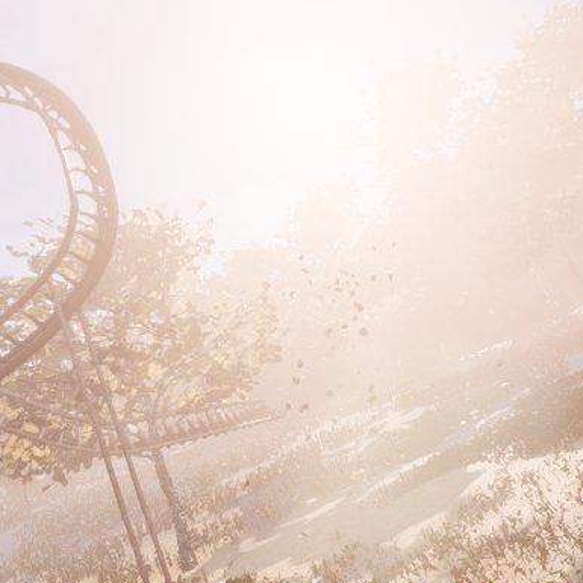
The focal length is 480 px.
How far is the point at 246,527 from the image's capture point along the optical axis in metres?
28.8

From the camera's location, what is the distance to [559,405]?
18.8 metres

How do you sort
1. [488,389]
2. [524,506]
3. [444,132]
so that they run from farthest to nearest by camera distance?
[444,132] > [488,389] > [524,506]

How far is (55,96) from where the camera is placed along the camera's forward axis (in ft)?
66.3

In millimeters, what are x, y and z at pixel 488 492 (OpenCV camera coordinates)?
(5740, 5823, 13360)

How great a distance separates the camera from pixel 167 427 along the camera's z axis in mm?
30323

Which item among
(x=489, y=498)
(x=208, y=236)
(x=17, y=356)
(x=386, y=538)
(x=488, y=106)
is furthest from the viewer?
(x=488, y=106)

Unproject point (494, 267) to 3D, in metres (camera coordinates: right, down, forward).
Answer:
(23.30, -2.81, 52.41)

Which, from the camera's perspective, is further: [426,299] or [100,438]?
[426,299]

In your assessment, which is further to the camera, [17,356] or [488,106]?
[488,106]

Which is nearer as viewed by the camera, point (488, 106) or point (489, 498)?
point (489, 498)

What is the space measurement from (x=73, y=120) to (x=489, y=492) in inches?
770

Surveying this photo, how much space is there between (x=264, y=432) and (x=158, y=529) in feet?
90.7

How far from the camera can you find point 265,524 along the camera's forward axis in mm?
28083

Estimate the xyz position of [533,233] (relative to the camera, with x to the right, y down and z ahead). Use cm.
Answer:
(2494, -595, 4649)

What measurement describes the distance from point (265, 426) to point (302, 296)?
25.0m

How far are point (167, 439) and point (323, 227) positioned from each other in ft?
126

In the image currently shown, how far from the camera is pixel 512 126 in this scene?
5395 centimetres

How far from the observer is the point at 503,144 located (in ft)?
193

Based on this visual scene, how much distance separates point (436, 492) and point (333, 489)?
14526 mm

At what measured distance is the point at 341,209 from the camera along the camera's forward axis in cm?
5995

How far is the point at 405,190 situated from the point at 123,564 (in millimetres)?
43717

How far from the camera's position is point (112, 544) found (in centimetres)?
3461
